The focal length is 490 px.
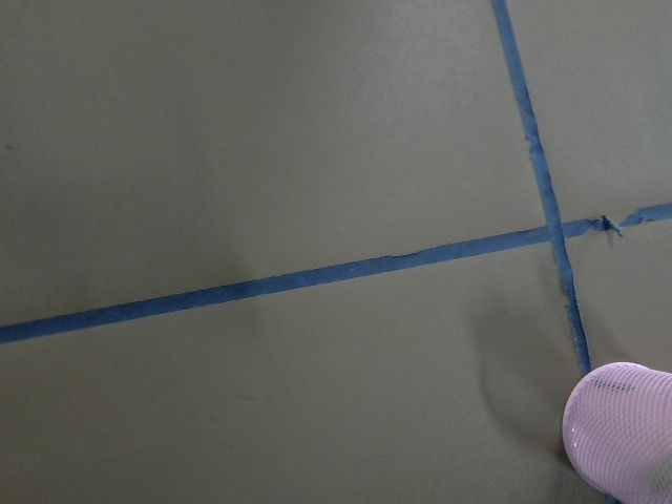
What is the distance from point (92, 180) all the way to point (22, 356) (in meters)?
0.111

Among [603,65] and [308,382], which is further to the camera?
[603,65]

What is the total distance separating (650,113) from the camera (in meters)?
0.331

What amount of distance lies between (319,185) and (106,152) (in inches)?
5.17

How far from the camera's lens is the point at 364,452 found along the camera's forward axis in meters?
0.295

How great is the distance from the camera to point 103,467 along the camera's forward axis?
28.2 cm

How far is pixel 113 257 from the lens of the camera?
29.3 cm

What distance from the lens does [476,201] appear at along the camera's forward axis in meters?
0.315

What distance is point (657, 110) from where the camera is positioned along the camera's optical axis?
0.332 m

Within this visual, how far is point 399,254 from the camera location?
307 mm

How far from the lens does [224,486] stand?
287mm

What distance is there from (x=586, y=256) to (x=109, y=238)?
11.82 inches

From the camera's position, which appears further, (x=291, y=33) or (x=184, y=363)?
(x=291, y=33)

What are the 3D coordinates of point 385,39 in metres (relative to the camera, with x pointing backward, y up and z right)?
(-0.319, 0.141, 0.032)

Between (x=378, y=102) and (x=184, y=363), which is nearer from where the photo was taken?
(x=184, y=363)

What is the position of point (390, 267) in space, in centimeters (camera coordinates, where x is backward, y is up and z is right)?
(-30.6, -0.8, 3.4)

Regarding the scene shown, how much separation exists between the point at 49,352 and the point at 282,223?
0.511 ft

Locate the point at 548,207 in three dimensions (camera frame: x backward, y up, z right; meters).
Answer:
(-0.318, 0.031, 0.138)

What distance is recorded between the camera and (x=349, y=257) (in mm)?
305

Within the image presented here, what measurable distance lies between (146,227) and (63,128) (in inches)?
3.11
